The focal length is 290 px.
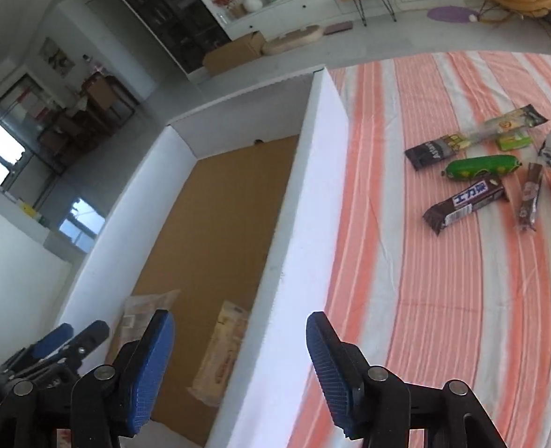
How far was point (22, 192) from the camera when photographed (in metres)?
3.298

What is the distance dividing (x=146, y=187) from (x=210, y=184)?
103mm

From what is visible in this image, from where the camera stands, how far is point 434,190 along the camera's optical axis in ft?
0.923

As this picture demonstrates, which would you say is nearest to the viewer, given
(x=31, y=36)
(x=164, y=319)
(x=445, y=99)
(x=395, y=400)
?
(x=395, y=400)

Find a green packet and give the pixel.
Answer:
(481,166)

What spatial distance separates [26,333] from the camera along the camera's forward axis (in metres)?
1.246

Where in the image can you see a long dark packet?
(474,136)

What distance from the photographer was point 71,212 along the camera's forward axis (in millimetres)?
2506

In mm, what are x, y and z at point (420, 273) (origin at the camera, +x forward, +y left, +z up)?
(238, -134, -43)

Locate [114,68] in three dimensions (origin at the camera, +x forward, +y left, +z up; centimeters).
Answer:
(319.2, 218.3, 227.2)

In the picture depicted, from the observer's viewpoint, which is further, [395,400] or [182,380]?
[182,380]

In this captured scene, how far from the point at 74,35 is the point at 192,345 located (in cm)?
459.7

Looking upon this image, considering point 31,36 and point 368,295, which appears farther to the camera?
point 31,36

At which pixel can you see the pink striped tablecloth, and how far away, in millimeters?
(428, 330), 205 millimeters

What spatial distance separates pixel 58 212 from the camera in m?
2.807

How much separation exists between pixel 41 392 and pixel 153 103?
393.2cm

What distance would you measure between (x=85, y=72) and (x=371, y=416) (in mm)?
4867

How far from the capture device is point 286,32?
2386mm

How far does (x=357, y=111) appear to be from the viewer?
420 millimetres

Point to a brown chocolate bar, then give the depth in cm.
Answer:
(465, 204), 23.6 cm

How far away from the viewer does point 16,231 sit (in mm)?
1256
